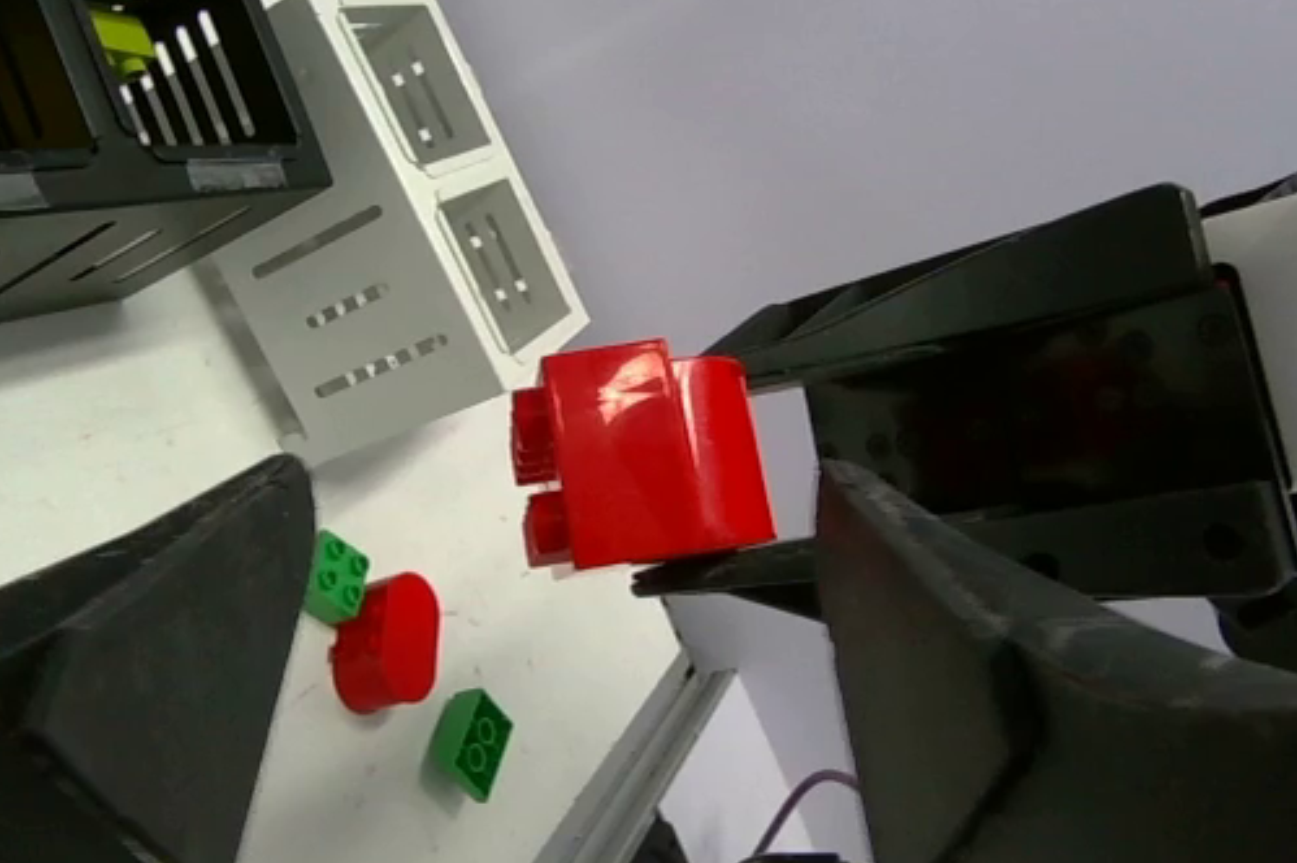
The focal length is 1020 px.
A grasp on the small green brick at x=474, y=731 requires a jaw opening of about 4 centimetres.
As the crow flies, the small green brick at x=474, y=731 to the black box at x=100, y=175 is 34 centimetres.
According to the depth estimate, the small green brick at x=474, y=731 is 52 centimetres from the camera.
